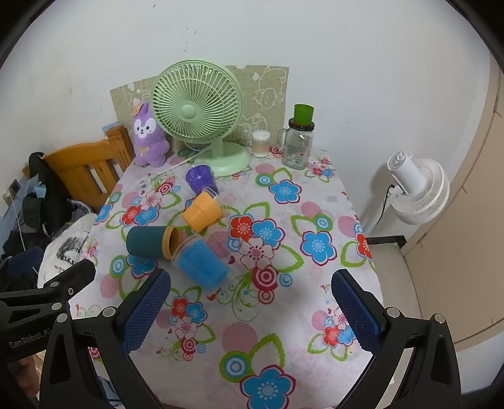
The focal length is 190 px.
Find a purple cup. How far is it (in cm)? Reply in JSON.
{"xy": [198, 176], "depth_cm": 45.2}
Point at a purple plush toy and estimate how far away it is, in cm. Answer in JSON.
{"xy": [151, 144], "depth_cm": 53.4}
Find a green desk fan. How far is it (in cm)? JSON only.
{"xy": [197, 104], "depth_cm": 34.3}
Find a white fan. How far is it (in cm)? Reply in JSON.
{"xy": [413, 208], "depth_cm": 52.5}
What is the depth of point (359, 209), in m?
0.914
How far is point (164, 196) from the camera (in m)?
0.497
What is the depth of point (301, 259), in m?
0.374
